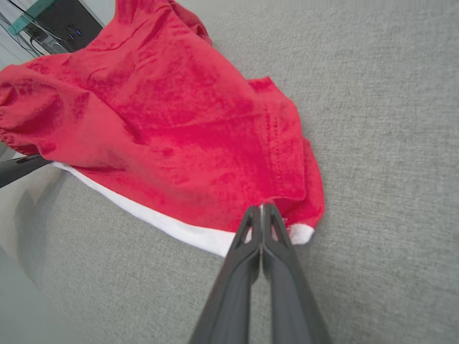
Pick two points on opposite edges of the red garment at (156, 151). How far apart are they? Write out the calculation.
Physical size ≈ 13.0 cm
Edges: (125, 209), (213, 48)
Apparent size = √((213 − 125)² + (209 − 48)²) = 183 px
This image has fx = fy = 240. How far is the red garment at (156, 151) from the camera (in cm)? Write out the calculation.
Distance = focal length × physical size ÷ apparent size = 240 × 13.0 ÷ 183 = 17.0 cm
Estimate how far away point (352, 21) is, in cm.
16.4
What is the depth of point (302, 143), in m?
0.119
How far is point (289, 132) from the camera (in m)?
0.122
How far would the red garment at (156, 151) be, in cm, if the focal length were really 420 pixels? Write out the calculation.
Distance = focal length × physical size ÷ apparent size = 420 × 13.0 ÷ 183 = 29.8 cm
